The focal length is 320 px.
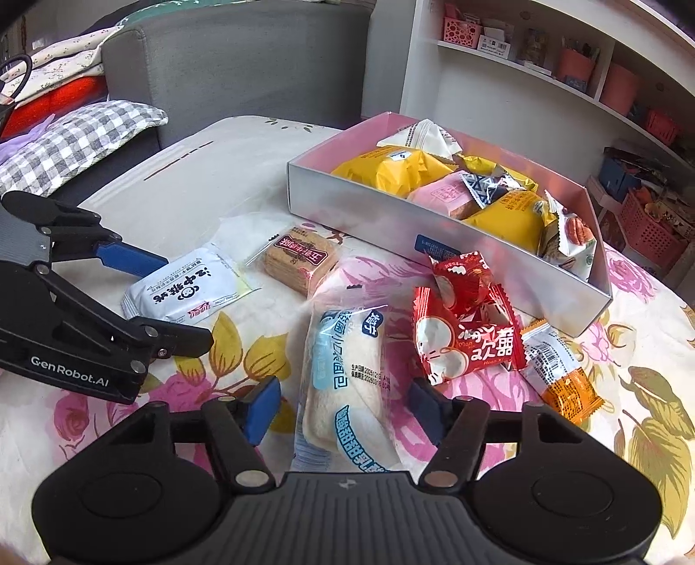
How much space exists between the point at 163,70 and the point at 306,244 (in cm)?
45.4

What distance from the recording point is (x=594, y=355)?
0.188 meters

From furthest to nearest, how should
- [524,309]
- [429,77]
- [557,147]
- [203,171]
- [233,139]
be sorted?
[557,147] → [429,77] → [233,139] → [203,171] → [524,309]

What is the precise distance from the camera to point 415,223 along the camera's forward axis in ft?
0.671

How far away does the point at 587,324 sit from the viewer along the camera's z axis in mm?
182

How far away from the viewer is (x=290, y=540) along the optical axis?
0.133 ft

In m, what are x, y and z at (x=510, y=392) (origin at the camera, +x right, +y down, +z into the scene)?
(0.094, 0.050, 0.168)

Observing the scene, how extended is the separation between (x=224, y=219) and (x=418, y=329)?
0.624ft

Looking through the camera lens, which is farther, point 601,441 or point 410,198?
point 410,198

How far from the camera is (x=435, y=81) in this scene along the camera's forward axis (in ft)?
2.683

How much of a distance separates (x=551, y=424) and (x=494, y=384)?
0.334ft

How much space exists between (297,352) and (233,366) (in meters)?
0.037

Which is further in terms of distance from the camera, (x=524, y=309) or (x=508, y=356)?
(x=524, y=309)

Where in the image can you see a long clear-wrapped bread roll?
[347,383]

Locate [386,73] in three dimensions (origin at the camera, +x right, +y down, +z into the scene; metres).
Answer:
(0.130, -0.815, 0.903)

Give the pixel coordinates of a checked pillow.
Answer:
(73,144)

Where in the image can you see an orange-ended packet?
[560, 370]

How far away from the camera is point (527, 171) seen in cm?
30.1

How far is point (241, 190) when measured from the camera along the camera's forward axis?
0.929ft

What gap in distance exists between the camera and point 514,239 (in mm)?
203

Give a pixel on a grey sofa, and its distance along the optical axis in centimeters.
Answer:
[239,57], 45.6 centimeters
